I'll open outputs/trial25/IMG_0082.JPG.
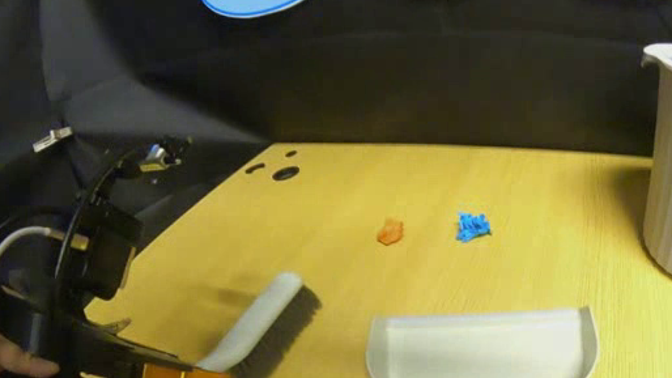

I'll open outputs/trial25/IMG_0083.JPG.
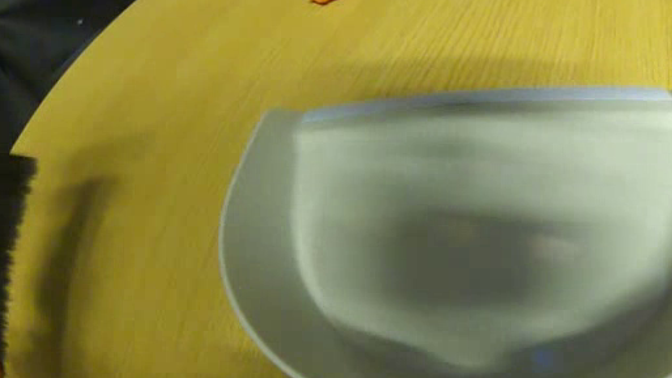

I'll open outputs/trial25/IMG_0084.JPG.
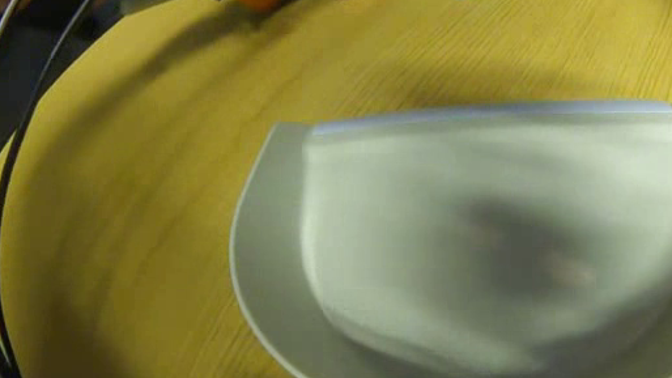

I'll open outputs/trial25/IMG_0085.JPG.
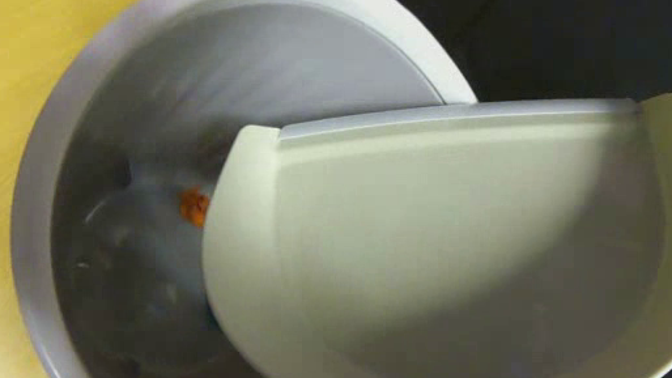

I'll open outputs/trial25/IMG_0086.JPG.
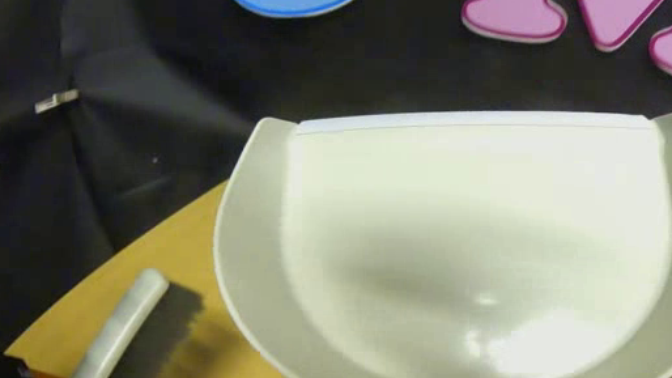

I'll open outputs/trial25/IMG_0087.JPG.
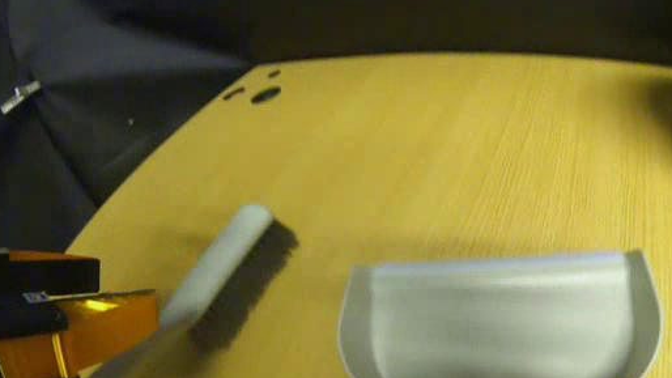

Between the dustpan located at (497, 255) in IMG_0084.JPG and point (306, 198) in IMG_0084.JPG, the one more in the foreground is the dustpan located at (497, 255) in IMG_0084.JPG.
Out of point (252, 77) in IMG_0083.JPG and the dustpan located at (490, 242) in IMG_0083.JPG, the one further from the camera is point (252, 77) in IMG_0083.JPG.
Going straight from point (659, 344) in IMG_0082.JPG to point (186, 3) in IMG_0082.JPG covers 0.98 m.
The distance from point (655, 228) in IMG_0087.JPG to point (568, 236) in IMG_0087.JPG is 0.07 m.
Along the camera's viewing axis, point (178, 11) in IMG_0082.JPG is 0.77 m out.
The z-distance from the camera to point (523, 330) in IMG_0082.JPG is 0.34 m.
